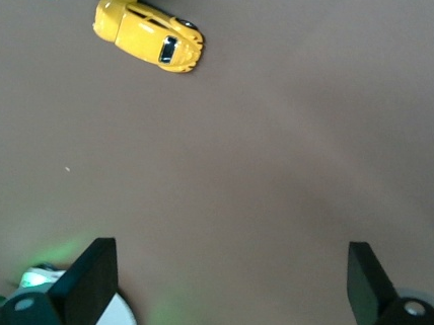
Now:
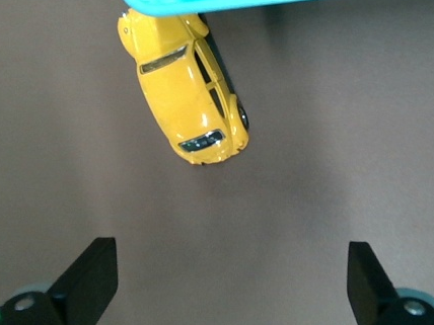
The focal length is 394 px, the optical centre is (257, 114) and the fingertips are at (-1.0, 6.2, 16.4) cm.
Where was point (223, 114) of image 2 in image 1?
[166, 27]
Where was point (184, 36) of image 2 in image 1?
[120, 8]
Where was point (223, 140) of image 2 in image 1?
[178, 41]
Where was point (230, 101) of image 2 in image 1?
[170, 20]
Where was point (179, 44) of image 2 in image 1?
[120, 11]
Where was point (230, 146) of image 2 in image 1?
[189, 43]
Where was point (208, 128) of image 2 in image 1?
[163, 39]
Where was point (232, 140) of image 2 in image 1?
[185, 38]
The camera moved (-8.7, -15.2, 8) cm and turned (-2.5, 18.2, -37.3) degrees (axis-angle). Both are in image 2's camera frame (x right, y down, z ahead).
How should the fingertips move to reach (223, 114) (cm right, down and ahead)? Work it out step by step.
In image 1: (166, 27)
Lens distortion: small
Without the rotation = (166, 27) rotated by (2.5, -18.2, 37.3) degrees = (117, -85)
Parallax in y = -85 - 114 = -199 px
Pixels from centre = -85 - 114 = -199 px
Depth = (focal length × move down - pixels from centre × move ahead) / parallax = (394 × (-15.2) - (-199) × 8) / (-199) = (-5988.8 - (-1592)) / (-199) = -4396.8 / (-199) = 22.1 cm
Right of the camera = (x - centre x) × depth / focal length = (223 - 257) × 22.1 / 394 = -1.9 cm
Down from the camera = (y - centre y) × depth / focal length = (114 - 114) × 22.1 / 394 = 0.0 cm
From the fingertips = (right, down, depth) - fingertips = (-1.9, 0.0, 22.1) - (-1.0, 6.2, 16.4) = (-0.9, -6.2, 5.7) cm
Between the fingers? no
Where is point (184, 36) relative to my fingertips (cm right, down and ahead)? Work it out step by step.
In image 1: (120, 8)
Lens distortion: small
Without the rotation = (120, 8) rotated by (2.5, -18.2, 37.3) degrees = (85, -141)
Parallax in y = -141 - 36 = -177 px
Pixels from centre = -141 - 114 = -255 px
Depth = (focal length × move down - pixels from centre × move ahead) / parallax = (394 × (-15.2) - (-255) × 8) / (-177) = (-5988.8 - (-2040)) / (-177) = -3948.8 / (-177) = 22.3 cm
Right of the camera = (x - centre x) × depth / focal length = (184 - 257) × 22.3 / 394 = -4.1 cm
Down from the camera = (y - centre y) × depth / focal length = (36 - 114) × 22.3 / 394 = -4.4 cm
From the fingertips = (right, down, depth) - fingertips = (-4.1, -4.4, 22.3) - (-1.0, 6.2, 16.4) = (-3.1, -10.6, 5.9) cm
Between the fingers? no
